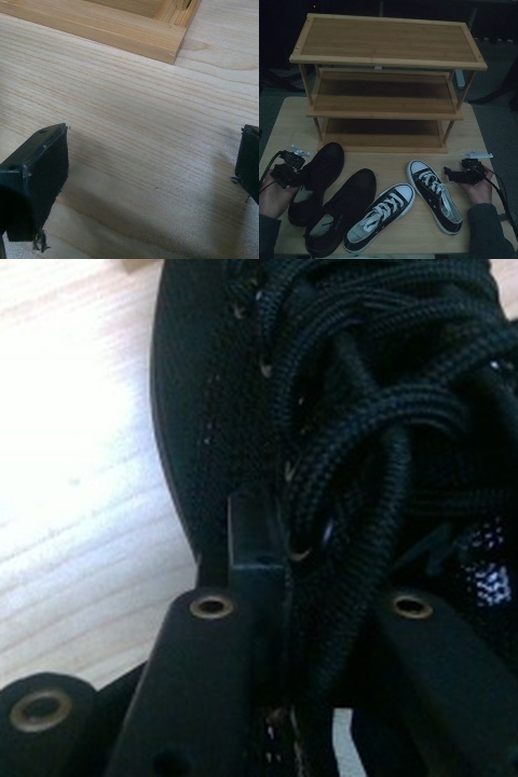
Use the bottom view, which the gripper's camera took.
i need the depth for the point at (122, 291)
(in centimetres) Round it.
About 19 centimetres.
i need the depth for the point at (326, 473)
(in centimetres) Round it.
About 9 centimetres.
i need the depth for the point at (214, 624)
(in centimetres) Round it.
About 7 centimetres.
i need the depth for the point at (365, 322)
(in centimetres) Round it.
About 10 centimetres.
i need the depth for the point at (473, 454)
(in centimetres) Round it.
About 9 centimetres.
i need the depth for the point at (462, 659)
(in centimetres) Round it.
About 6 centimetres.
